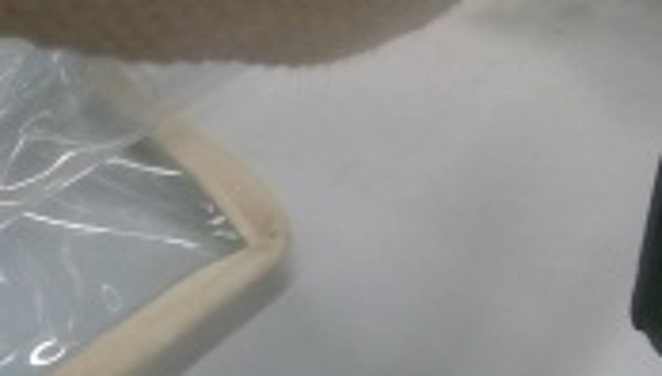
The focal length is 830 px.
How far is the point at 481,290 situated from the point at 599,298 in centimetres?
2.8

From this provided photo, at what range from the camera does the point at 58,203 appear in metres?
0.168

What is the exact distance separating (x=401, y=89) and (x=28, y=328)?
12.7 centimetres

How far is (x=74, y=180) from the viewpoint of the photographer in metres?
0.172

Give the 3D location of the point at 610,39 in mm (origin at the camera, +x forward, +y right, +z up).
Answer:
(287, 88, 49)

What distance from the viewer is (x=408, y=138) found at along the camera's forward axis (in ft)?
0.729

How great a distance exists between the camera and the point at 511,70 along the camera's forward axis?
0.258 metres

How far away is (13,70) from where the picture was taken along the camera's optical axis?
0.194m

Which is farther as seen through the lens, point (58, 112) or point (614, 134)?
point (614, 134)

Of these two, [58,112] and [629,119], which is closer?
[58,112]

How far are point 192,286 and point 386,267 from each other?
1.93 inches

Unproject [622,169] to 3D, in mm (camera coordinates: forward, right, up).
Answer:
(239, 75, 6)

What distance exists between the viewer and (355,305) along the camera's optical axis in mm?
179

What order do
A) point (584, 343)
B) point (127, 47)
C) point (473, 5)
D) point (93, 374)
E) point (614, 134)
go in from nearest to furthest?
point (127, 47)
point (93, 374)
point (584, 343)
point (614, 134)
point (473, 5)

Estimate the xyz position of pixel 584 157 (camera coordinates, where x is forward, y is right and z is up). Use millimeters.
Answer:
(238, 66, 9)

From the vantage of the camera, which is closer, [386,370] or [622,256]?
[386,370]

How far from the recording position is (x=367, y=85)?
0.234 m

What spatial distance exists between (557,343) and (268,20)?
14.3 centimetres

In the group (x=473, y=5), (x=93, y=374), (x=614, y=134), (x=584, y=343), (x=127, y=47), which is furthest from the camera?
(x=473, y=5)

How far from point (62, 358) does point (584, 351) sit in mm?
110

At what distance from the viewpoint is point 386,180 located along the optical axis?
20.9 cm

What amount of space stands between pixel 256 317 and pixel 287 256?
18 mm

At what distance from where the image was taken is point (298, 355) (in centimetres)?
16.7
